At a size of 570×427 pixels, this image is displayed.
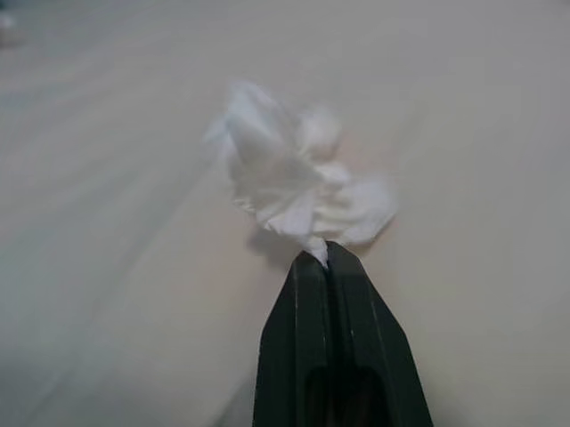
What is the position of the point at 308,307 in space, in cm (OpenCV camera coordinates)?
(0.4, 2.1, 7.4)

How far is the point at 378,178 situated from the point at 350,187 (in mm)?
11

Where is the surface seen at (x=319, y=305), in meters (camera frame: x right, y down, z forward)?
(0.007, 0.020, 0.074)

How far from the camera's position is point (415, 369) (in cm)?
7.2

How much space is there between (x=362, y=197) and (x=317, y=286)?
0.185 feet

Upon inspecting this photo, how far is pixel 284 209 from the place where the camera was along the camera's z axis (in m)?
0.118

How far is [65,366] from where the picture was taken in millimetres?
109

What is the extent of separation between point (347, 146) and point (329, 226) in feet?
0.163

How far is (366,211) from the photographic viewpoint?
0.123 m

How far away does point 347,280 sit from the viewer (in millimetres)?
80

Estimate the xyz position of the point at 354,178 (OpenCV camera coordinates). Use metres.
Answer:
(0.025, -0.011, 0.135)

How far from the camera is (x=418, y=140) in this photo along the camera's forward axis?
0.151m

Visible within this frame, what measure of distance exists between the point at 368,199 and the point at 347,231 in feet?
0.053

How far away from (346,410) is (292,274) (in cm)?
3.3

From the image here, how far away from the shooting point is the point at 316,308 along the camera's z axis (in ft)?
0.239

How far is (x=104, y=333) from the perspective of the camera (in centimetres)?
11.4

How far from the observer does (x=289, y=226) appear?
114 mm
